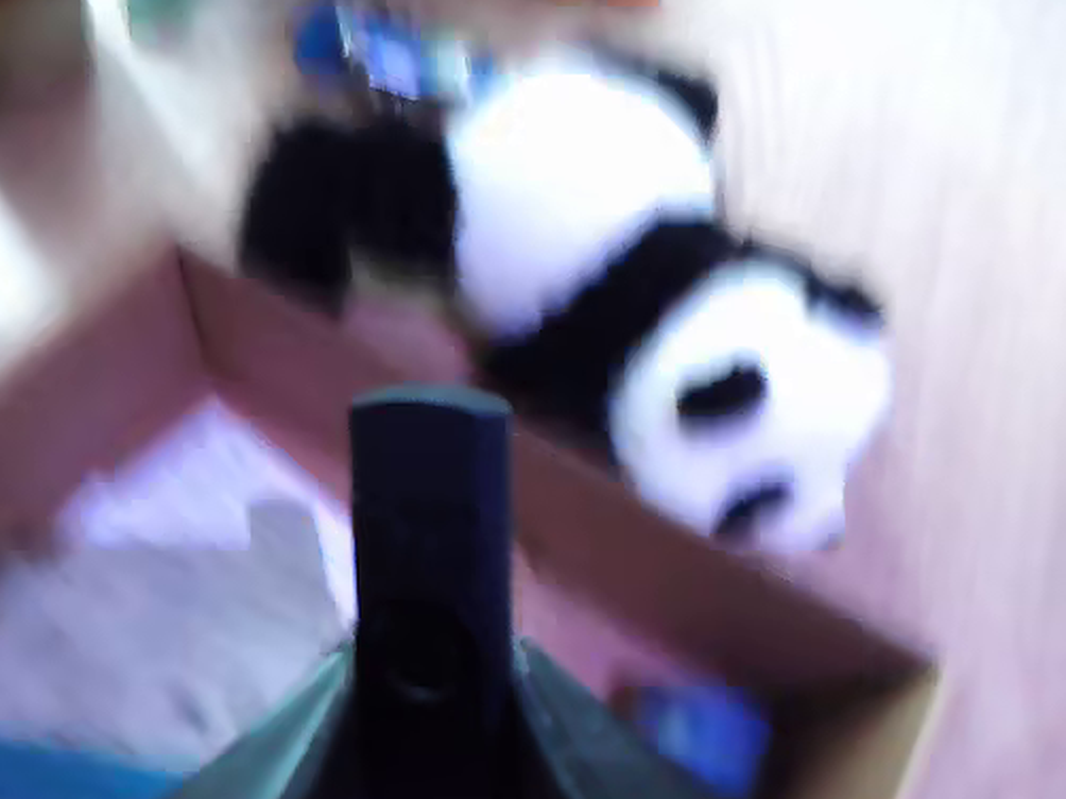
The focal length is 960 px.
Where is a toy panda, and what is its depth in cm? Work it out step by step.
Position in the image: (686, 343)
Edge pixels: (381, 119), (883, 413)
Span in the image = √((883 - 381)² + (413 - 119)²) = 582 px
Physical span ≈ 15.6 cm
Depth = focal length · physical span / span in the image = 960 · 15.6 / 582 = 25.7 cm
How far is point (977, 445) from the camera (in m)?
0.292
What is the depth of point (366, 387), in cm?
23.7
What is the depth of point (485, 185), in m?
0.256
